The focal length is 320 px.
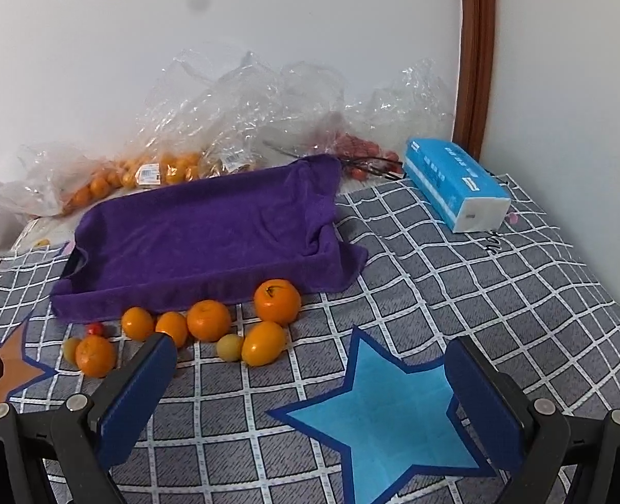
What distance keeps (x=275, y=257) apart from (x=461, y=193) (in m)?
0.23

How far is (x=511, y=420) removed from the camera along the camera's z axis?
62mm

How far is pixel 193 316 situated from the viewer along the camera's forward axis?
265 millimetres

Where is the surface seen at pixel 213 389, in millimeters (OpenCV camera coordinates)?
(-80, 114, 237)

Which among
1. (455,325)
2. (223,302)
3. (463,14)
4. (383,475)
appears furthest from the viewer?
(463,14)

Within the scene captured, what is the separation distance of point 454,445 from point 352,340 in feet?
0.42

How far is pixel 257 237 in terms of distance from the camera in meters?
0.38

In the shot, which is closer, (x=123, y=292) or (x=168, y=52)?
(x=123, y=292)

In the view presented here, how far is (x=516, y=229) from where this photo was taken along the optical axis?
378 millimetres

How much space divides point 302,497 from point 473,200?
339 millimetres

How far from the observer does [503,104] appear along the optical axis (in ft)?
1.61

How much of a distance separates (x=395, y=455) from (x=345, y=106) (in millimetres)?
535

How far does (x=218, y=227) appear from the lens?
40.1cm

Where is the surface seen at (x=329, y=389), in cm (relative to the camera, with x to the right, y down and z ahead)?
(1.6, 10.8, 23.4)

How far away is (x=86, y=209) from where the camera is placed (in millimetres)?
473

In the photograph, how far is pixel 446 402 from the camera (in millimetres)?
213

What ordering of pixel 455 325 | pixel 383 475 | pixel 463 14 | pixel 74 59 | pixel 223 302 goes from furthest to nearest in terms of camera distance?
pixel 463 14
pixel 74 59
pixel 223 302
pixel 455 325
pixel 383 475

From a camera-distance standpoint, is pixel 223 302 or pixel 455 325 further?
pixel 223 302

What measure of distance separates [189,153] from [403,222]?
37.6 cm

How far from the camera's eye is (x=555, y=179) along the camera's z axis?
1.328 feet

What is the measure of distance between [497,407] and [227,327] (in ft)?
0.79

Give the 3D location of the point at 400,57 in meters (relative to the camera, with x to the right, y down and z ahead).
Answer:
(0.179, -0.381, 0.521)

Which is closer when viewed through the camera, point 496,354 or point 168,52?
point 496,354
